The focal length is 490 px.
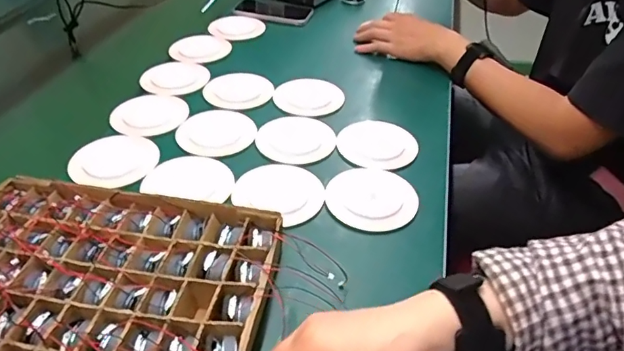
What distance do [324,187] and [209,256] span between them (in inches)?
6.96

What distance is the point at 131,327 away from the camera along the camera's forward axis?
37.2 cm

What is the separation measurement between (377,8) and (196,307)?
1009mm

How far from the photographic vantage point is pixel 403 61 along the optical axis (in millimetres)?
801

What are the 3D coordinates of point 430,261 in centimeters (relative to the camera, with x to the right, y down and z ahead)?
(12.2, 8.9, 49.9)

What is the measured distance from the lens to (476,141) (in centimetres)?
86.6

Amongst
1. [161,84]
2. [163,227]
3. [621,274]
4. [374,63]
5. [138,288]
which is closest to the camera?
[621,274]

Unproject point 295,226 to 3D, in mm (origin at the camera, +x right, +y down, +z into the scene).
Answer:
(-17, 54, 514)

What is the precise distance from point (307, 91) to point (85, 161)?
32.0 cm

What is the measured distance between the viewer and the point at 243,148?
2.006 feet

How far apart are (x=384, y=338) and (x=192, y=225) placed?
0.221 m

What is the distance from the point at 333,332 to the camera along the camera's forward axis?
0.328 meters

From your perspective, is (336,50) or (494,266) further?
(336,50)

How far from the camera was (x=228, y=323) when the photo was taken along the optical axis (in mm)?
374

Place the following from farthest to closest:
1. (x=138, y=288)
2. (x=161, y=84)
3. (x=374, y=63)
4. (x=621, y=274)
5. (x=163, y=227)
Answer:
(x=374, y=63), (x=161, y=84), (x=163, y=227), (x=138, y=288), (x=621, y=274)

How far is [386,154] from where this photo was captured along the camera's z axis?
2.012ft

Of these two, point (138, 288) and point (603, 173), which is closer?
point (138, 288)

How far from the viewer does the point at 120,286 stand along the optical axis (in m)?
0.399

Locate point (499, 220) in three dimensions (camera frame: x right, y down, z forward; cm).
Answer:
(30.4, 7.3, 78.7)

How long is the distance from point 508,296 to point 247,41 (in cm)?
66.3

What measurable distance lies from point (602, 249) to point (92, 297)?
0.380 metres

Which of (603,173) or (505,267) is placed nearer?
(505,267)

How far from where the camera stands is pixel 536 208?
2.489 feet
